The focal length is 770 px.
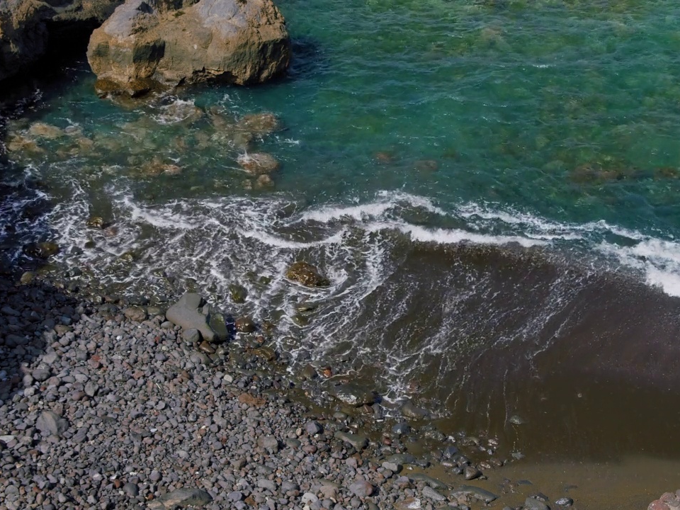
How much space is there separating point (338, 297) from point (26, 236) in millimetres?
8435

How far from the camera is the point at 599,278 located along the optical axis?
18848mm

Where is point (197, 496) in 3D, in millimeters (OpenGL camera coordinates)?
(-2460, -4157, -13239)

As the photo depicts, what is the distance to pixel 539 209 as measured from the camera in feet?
69.1

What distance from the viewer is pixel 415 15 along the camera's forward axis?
30.6m

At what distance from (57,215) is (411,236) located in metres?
9.58

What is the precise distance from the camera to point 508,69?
2690 cm

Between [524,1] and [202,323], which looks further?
[524,1]

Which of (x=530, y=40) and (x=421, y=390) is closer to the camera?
(x=421, y=390)

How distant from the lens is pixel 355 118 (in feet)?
81.7

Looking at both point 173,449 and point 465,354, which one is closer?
point 173,449

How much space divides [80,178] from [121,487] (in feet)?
37.4

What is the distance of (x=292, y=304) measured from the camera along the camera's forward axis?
1836 cm

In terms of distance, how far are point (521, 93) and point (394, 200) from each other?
731 centimetres

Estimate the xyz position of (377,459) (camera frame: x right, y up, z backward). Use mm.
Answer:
(726, -3913, -14702)

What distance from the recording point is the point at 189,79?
26.0 m

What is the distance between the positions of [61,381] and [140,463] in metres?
2.78

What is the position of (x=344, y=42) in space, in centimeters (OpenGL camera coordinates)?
(17, 804, -2902)

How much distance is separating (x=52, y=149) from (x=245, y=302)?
359 inches

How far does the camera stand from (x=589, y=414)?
15.8 m

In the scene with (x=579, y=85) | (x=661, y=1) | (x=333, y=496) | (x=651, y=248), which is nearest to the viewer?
(x=333, y=496)

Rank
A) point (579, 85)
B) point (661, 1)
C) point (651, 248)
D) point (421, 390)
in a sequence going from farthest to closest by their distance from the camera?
point (661, 1), point (579, 85), point (651, 248), point (421, 390)

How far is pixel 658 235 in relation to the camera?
20141 mm
